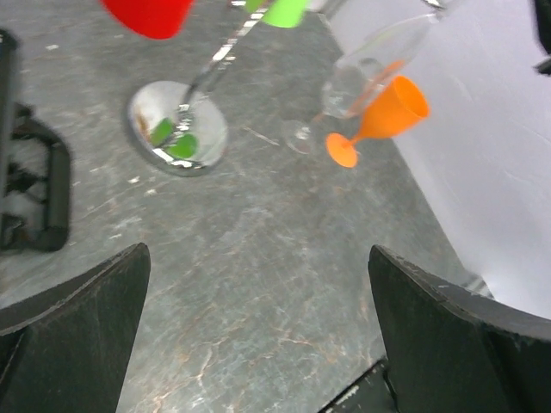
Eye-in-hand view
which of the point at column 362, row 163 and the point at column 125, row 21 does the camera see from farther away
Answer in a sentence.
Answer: The point at column 362, row 163 lies farther out.
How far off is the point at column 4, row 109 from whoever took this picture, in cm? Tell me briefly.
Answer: Approximately 34.7 centimetres.
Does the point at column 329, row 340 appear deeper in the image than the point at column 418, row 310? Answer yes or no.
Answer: yes
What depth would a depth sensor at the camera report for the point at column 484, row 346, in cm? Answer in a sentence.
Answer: It's 7.3 centimetres away.
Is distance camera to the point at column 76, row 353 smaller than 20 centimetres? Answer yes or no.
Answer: yes
